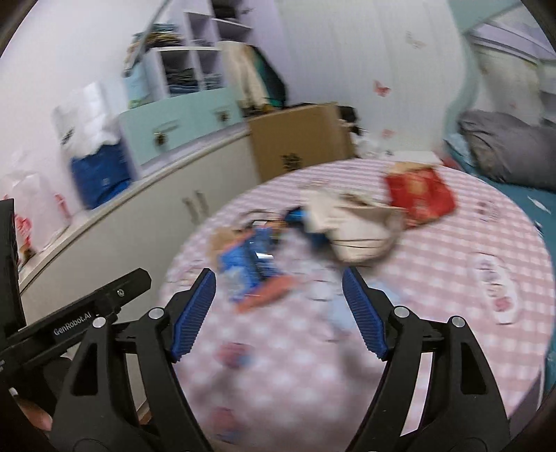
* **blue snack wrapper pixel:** <250, 267>
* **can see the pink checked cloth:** Yes
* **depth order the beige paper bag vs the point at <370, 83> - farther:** The point at <370, 83>
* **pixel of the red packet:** <418, 194>
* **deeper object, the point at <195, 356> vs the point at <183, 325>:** The point at <195, 356>
